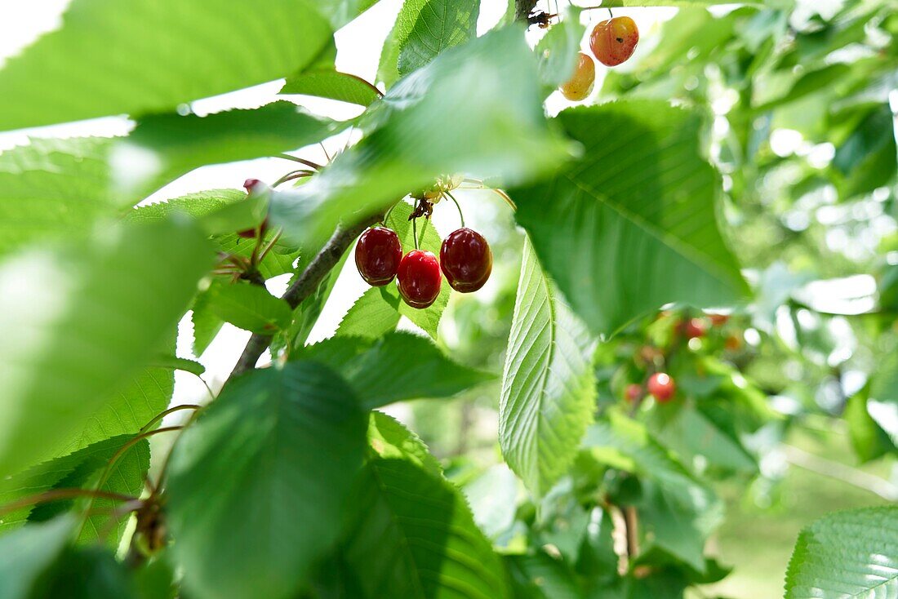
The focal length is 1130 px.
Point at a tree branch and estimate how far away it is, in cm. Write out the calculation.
Location: (306, 286)
Edge pixels: (231, 375), (378, 214)
Span in the image = √((378 − 231)² + (375 − 214)²) = 218 px
Real span ≈ 7.1 cm
Depth = focal length × real span / span in the image = 1130 × 7.1 / 218 = 36.8 cm
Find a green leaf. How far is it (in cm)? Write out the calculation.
Location: (436, 135)
Edge pixels: (277, 221), (535, 81)
Span in the image = √((535 − 277)² + (221 − 81)²) = 294 px
Real span ≈ 6.8 cm
Depth = focal length × real span / span in the image = 1130 × 6.8 / 294 = 26.1 cm
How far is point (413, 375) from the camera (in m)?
0.29
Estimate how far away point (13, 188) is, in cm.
30.3
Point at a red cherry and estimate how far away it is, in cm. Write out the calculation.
Location: (466, 259)
Edge pixels: (461, 228), (469, 292)
Span in the image = √((469 − 461)² + (292 − 228)²) = 64 px
Real span ≈ 2.4 cm
Depth = focal length × real span / span in the image = 1130 × 2.4 / 64 = 42.4 cm
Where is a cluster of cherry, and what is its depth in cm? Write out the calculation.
Location: (424, 264)
Edge pixels: (356, 262), (492, 266)
Span in the image = √((492 − 356)² + (266 − 262)²) = 136 px
Real span ≈ 5.0 cm
Depth = focal length × real span / span in the image = 1130 × 5.0 / 136 = 41.5 cm
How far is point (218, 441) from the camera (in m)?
0.28
